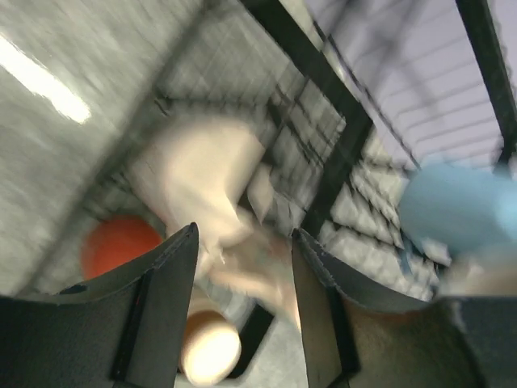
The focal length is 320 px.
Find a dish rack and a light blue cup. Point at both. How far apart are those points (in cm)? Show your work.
Dish rack: pixel (241, 61), depth ≈ 38.5 cm
Light blue cup: pixel (462, 208), depth ≈ 24.5 cm
Offset in the image plane ≈ 25.1 cm
Depth offset = 38.5 - 24.5 = 14.0 cm
Total distance = sqrt(offset in the image plane^2 + depth offset^2) = sqrt(25.1^2 + 14.0^2) = 28.7 cm
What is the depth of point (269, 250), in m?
0.359
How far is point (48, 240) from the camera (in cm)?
31.5
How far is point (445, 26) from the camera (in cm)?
33.7
